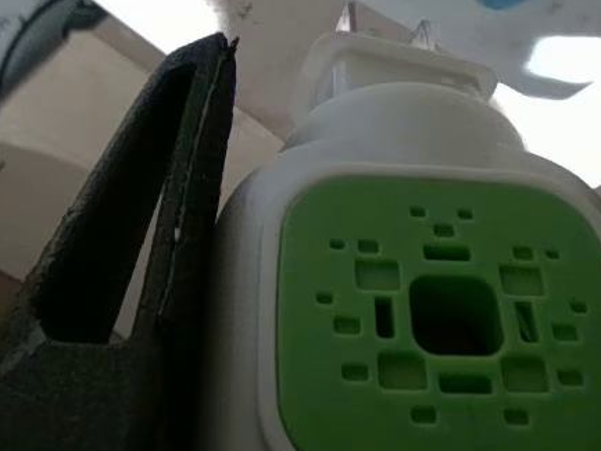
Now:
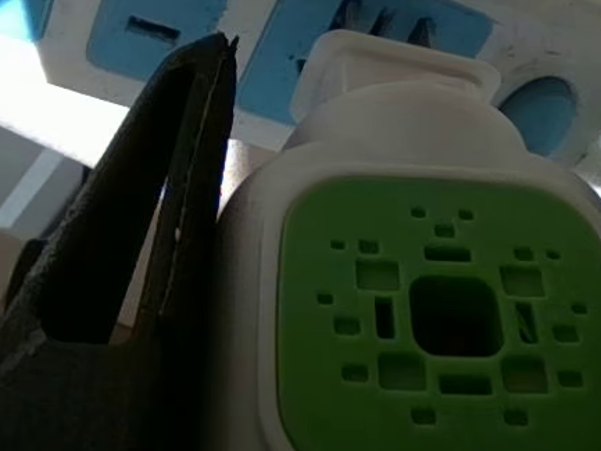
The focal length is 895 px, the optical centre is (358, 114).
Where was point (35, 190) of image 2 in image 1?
out of view
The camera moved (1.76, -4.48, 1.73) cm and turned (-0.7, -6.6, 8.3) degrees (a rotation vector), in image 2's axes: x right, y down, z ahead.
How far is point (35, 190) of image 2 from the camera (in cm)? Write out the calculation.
Match in image 1: out of view, so can't triangulate
Depth by eye ≈ 92.6 cm
